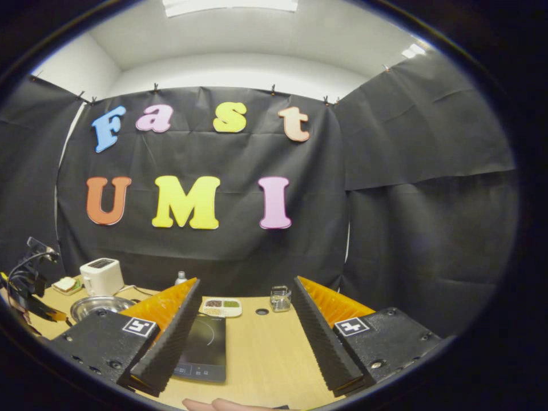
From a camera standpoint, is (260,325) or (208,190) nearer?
(260,325)

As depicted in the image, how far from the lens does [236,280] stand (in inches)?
34.45

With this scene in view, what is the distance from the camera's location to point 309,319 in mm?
95

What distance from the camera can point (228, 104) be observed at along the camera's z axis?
100.9 centimetres

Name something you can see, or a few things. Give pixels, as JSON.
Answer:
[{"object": "cooktop", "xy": [206, 348]}, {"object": "pot", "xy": [97, 307]}]

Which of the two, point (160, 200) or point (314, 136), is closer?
point (160, 200)

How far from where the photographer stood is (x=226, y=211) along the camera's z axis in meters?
0.920

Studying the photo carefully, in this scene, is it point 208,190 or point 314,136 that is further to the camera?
point 314,136

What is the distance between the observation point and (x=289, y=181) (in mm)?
984

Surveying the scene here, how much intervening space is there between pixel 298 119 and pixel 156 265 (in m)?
1.305

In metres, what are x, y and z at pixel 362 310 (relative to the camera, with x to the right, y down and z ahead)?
(0.058, 0.070, 0.085)

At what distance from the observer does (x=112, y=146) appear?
723 millimetres

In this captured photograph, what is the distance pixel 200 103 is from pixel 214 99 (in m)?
0.099

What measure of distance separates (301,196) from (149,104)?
46.93 inches

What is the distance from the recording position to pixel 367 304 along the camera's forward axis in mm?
706

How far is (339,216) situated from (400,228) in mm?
395

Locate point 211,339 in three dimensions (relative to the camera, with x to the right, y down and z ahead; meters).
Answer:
(-0.160, 0.445, 0.375)

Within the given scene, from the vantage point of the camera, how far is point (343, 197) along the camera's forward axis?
1.023 m
